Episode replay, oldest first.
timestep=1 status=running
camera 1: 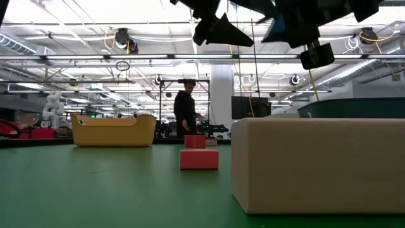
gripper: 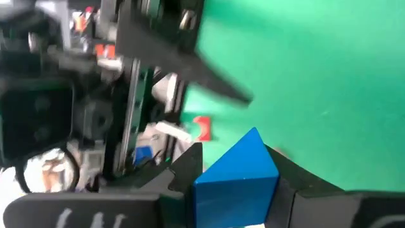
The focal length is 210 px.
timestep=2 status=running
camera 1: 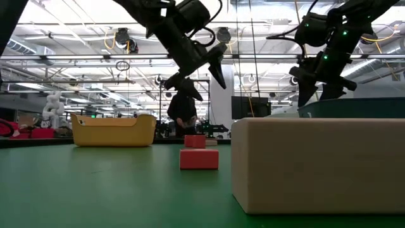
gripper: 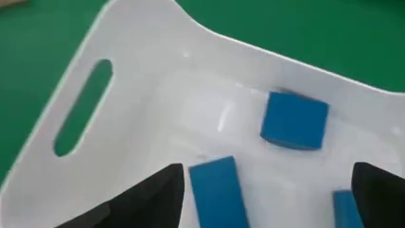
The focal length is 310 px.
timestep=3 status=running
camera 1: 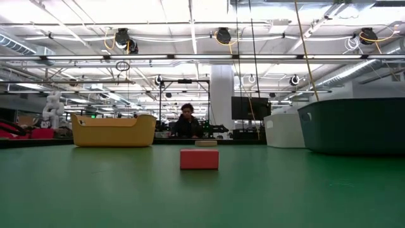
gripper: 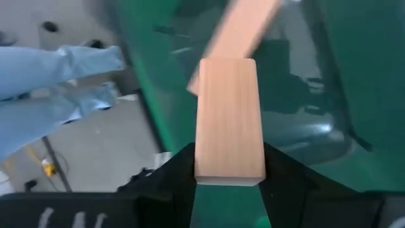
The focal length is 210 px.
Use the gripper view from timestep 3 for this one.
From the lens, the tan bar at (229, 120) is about 3.6 inches away.
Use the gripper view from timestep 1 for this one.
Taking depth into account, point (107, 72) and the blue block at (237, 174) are 4.8 inches apart.
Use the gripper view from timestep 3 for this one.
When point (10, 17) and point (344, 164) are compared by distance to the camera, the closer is point (344, 164).
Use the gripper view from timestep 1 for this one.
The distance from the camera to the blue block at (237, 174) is 2.9 inches.
